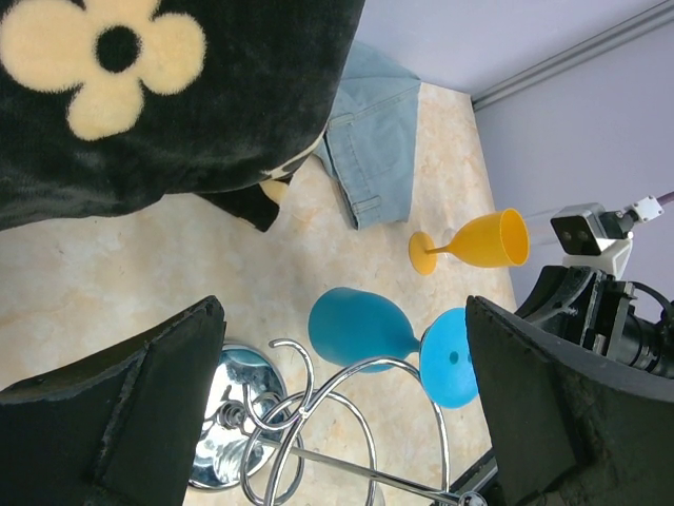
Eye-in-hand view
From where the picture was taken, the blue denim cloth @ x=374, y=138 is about 63.0 centimeters away.
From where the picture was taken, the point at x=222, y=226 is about 46.7 centimeters away.
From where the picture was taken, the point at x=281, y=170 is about 41.1 centimeters away.
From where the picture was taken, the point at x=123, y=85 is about 23.4 centimeters away.
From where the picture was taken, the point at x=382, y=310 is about 38.1 centimeters away.
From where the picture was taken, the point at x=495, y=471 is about 72.3 centimeters away.
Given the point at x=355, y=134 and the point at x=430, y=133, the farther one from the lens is the point at x=430, y=133.
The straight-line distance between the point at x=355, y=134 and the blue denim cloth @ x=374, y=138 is 4.2 centimeters.
